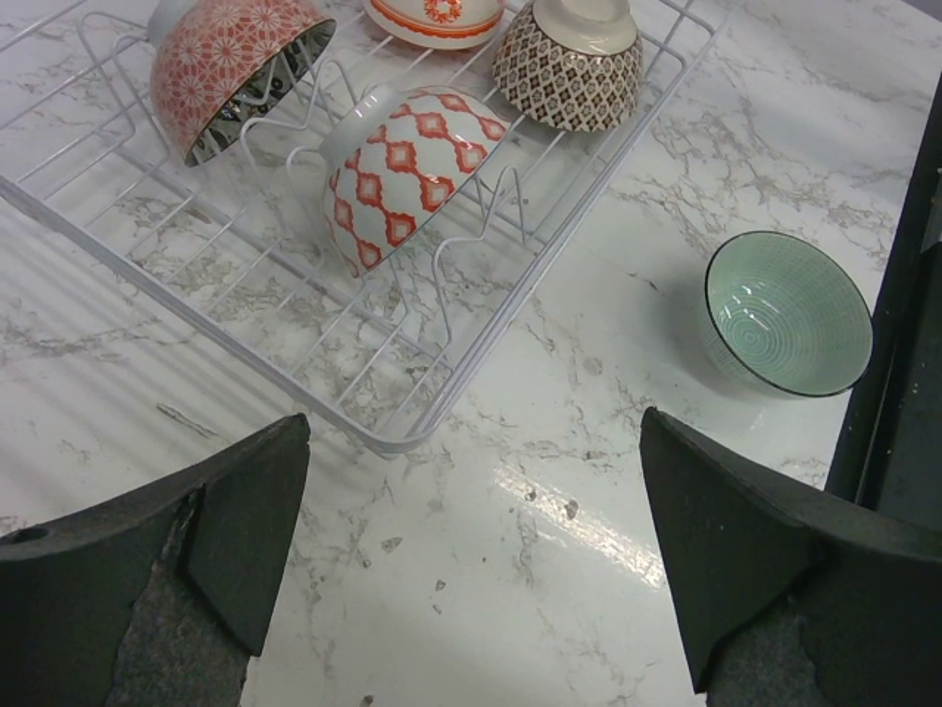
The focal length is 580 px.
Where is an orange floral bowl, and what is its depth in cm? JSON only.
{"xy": [427, 22], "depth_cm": 41.8}
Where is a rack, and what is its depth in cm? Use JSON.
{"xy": [221, 239], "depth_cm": 36.2}
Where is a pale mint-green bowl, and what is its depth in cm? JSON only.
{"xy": [786, 323], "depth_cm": 38.9}
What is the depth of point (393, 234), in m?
0.27
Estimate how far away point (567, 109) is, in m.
0.40
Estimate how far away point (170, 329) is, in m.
0.33
